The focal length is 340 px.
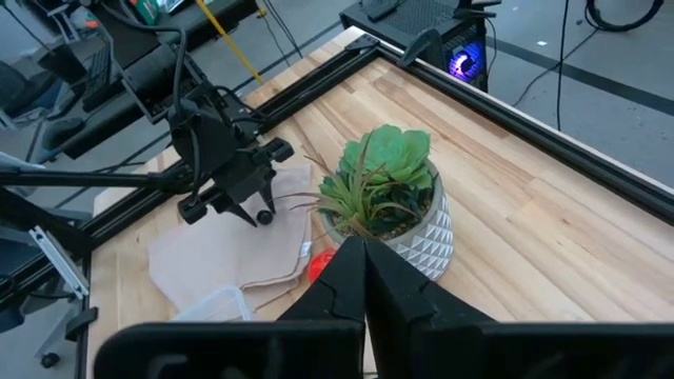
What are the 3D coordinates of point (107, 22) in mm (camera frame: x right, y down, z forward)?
(-250, -190, 378)

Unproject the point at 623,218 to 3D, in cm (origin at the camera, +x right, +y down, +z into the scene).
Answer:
(31.9, 2.7, 37.4)

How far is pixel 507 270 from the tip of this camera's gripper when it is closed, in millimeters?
338

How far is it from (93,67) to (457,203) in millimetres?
1337

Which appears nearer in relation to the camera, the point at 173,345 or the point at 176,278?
the point at 173,345

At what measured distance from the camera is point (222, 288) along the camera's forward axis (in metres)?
0.40

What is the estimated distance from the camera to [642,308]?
0.32 m

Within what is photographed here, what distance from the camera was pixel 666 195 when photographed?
36.0cm

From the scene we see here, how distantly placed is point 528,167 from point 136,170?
801mm

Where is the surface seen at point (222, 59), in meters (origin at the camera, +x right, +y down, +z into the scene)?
(-0.941, -1.137, 2.896)

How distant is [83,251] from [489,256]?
0.73 meters

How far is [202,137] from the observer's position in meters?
0.37

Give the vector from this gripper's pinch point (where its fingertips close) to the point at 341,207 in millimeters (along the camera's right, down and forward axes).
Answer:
(-3, -5, 208)

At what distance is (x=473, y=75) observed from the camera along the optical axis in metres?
1.15

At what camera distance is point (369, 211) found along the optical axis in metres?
0.32

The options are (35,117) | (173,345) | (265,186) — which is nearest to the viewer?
(173,345)

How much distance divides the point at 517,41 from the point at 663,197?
6.294 ft

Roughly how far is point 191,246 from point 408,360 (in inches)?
22.83

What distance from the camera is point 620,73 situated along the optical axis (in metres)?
1.55

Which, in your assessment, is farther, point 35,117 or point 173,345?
point 35,117

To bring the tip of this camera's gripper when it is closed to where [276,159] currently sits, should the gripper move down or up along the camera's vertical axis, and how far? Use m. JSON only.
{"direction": "up", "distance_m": 0.068}

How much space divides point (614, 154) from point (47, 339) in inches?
114.29

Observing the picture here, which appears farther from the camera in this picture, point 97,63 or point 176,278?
point 97,63

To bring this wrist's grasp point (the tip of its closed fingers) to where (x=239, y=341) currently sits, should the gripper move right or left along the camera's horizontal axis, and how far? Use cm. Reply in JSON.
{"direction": "left", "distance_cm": 2.0}

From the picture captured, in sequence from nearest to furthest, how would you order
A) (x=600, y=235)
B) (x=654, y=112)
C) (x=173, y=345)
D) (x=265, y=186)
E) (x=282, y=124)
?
(x=173, y=345)
(x=600, y=235)
(x=265, y=186)
(x=282, y=124)
(x=654, y=112)

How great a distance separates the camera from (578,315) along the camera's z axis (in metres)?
0.34

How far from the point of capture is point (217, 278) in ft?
1.70
